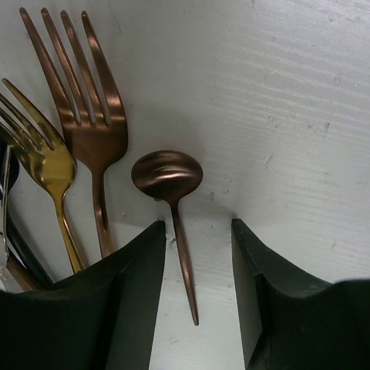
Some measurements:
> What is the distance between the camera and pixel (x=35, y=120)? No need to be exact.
Approx. 5 in.
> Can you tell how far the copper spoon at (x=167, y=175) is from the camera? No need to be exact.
Approx. 5 in.
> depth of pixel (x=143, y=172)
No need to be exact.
Approx. 5 in.
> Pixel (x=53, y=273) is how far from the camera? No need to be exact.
Approx. 7 in.
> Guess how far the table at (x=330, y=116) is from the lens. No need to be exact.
Approx. 5 in.
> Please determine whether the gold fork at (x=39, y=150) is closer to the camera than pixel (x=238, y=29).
No.
